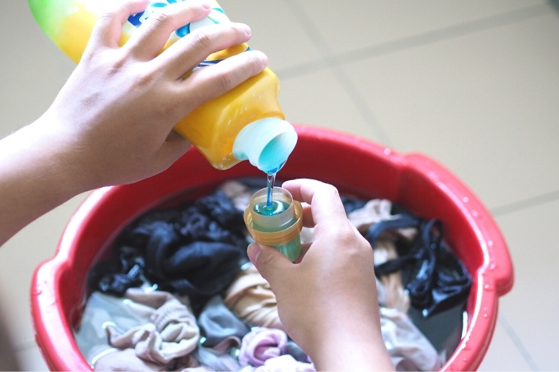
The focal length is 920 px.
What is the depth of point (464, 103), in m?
1.497
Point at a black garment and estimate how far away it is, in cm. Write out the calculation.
Position in the image: (178, 250)
Edges: (89, 277), (242, 231)
Size in pixels = √((242 - 89)² + (277 - 231)²) = 160 px
True size ≈ 20.4 cm
Distance from the camera = focal length · true size / size in pixels = 920 · 20.4 / 160 = 117.3 cm
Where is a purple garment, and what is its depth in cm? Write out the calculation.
Position in the image: (262, 346)
Edges: (239, 358), (286, 333)
Size in pixels = √((286 - 239)² + (358 - 333)²) = 53 px
True size ≈ 6.2 cm
Distance from the camera = focal length · true size / size in pixels = 920 · 6.2 / 53 = 107.6 cm
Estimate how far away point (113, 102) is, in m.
0.854
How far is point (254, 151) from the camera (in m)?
0.838
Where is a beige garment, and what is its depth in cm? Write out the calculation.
Position in the image: (158, 328)
Edges: (107, 324), (199, 331)
Size in pixels = √((199 - 107)² + (331 - 324)²) = 92 px
True size ≈ 10.8 cm
Distance from the camera = focal length · true size / size in pixels = 920 · 10.8 / 92 = 108.0 cm
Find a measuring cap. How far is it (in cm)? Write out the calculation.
Position in the image: (276, 223)
Edges: (256, 191), (297, 257)
Size in pixels = √((297 - 256)² + (257 - 191)²) = 78 px
True size ≈ 7.3 cm
Distance from the camera = focal length · true size / size in pixels = 920 · 7.3 / 78 = 86.1 cm
